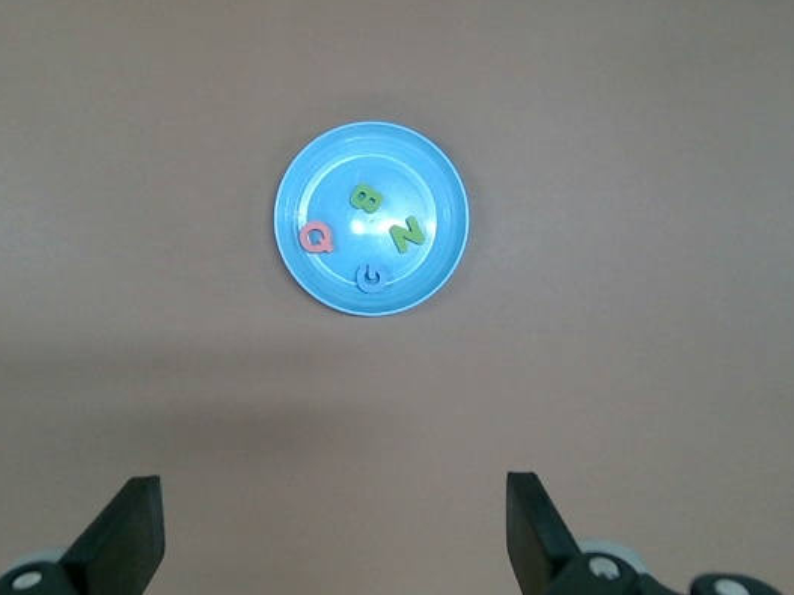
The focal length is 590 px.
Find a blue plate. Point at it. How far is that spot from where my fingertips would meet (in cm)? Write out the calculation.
Where the fingertips would meet: pixel (334, 484), depth ≈ 16.4 cm
Blue plate: pixel (371, 201), depth ≈ 61.2 cm
Ahead = object depth - fingertip depth = 61.2 - 16.4 = 44.8 cm
Right of the fingertips ≈ 0.9 cm
Down from the fingertips ≈ -13.4 cm
Distance = √(ahead² + right² + down²) = √(44.8² + 0.9² + (-13.4)²) = 46.8 cm
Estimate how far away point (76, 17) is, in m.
0.615
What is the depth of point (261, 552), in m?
0.608
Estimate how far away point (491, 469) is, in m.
0.614
